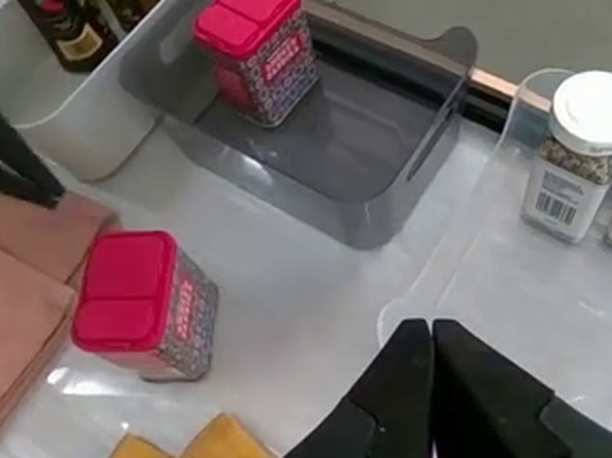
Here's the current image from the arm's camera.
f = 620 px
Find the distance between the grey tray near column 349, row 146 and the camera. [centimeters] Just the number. 43.8
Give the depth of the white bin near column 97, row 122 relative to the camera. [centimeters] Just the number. 42.1
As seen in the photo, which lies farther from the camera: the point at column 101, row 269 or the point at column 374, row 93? point at column 374, row 93
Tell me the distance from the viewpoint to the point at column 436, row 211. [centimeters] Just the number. 40.6
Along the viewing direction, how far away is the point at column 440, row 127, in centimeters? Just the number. 38.0
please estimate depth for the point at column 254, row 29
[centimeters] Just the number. 38.7
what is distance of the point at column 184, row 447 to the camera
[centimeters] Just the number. 36.9
